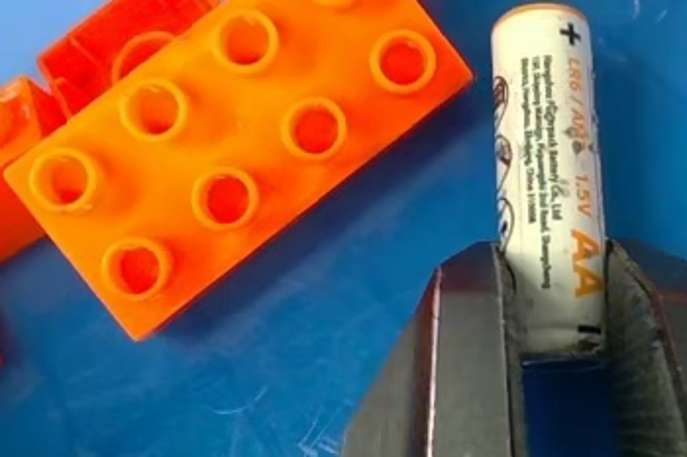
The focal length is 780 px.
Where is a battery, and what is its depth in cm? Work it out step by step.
Location: (550, 183)
Opposite edges: (497, 183), (601, 176)
Apparent span = sqrt((601 - 497)**2 + (183 - 176)**2) = 104 px
Actual span ~ 1.3 cm
Depth = focal length * actual span / apparent span = 780 * 1.3 / 104 = 9.8 cm
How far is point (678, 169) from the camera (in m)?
0.110
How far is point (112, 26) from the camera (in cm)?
12.3
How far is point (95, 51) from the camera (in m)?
0.124
